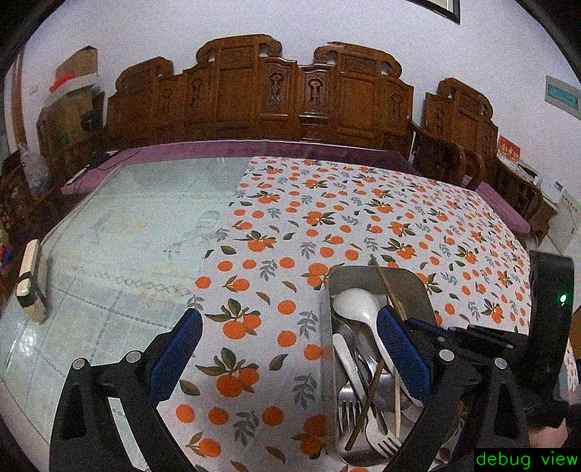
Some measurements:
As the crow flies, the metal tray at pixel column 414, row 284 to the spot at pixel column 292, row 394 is 8 inches.
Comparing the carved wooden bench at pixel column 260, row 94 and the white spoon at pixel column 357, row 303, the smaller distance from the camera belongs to the white spoon.
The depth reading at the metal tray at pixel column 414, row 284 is 10 inches.
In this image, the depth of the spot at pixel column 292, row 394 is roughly 7 inches.
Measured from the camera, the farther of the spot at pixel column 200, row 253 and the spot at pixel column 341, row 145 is the spot at pixel column 341, row 145.
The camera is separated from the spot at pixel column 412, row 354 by 3 inches.
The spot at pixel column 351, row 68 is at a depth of 37 inches.
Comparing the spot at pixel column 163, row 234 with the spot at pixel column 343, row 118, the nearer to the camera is the spot at pixel column 163, row 234.
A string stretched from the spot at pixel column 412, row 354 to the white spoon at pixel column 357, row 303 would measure 7 inches.
